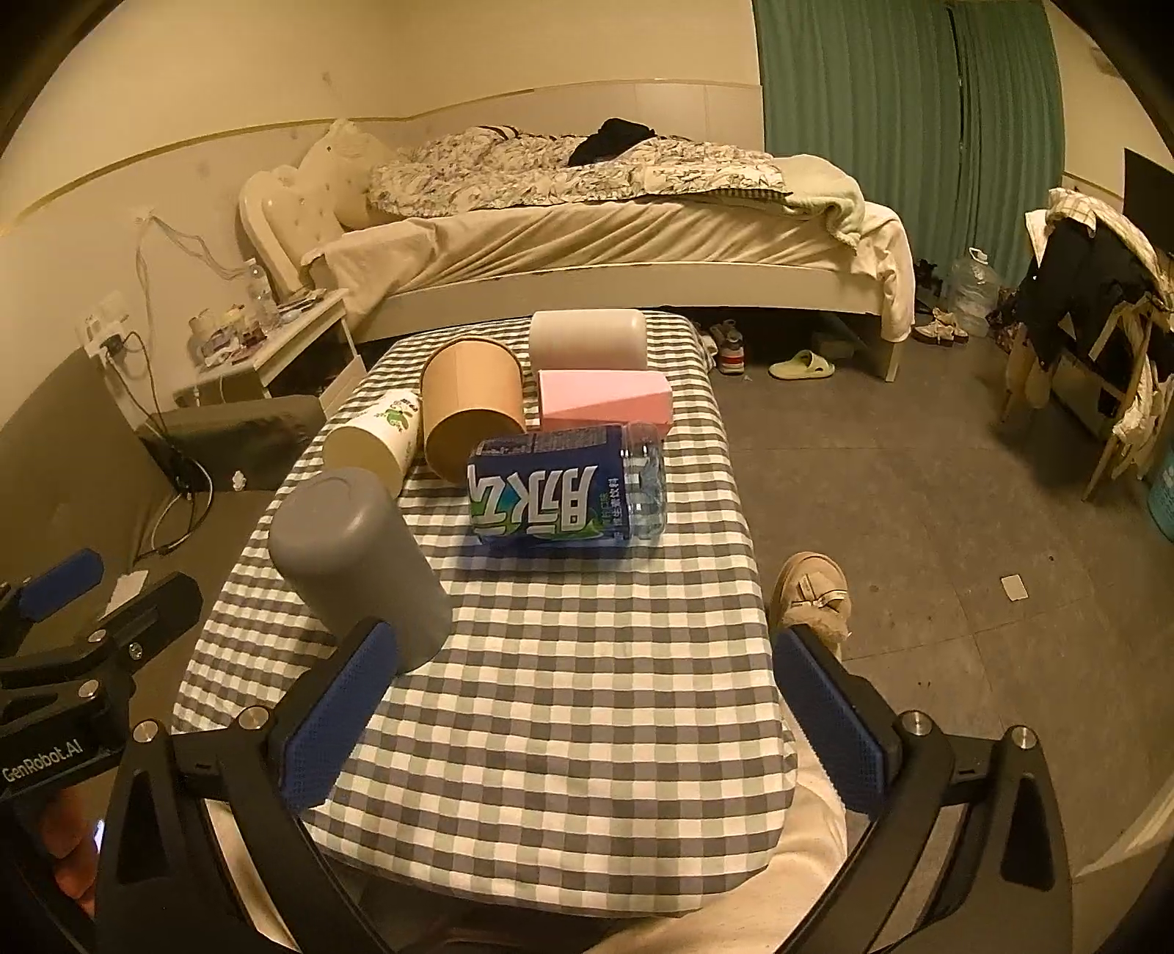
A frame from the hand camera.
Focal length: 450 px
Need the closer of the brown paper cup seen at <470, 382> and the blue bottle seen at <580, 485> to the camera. The blue bottle
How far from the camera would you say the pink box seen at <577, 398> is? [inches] 12.0 in
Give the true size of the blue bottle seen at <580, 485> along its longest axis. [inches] 4.2 in
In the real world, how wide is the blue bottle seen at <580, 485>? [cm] 6.3 cm
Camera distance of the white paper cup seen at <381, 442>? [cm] 29.1 cm
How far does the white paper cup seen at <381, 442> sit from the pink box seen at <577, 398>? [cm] 14.0 cm
